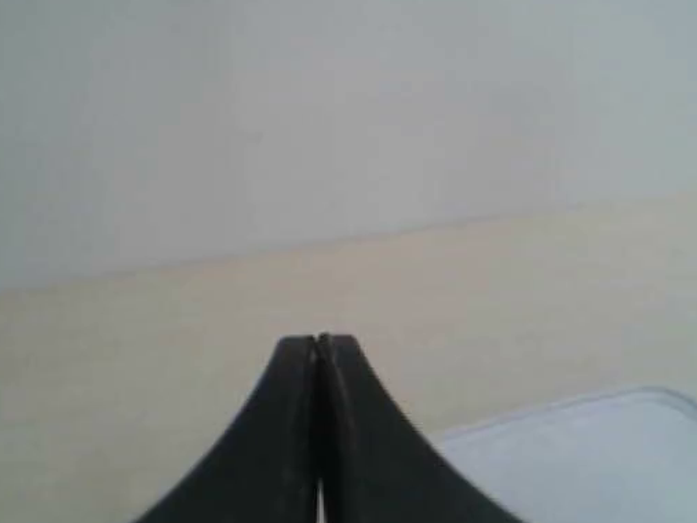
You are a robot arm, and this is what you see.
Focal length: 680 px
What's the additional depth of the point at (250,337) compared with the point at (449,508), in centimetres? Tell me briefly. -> The point at (250,337) is farther by 49.6 centimetres.
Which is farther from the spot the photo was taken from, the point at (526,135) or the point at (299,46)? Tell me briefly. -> It's the point at (526,135).
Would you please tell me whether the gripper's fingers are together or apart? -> The gripper's fingers are together.
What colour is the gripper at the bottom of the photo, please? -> Dark grey or black
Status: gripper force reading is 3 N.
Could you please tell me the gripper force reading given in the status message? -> The gripper force reading is 3 N.
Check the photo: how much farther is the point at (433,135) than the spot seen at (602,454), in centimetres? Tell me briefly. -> Around 26.7 centimetres deeper.
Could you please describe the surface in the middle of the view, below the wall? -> A plain, pale beige surface
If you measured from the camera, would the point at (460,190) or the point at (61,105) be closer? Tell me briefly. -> That's the point at (61,105).
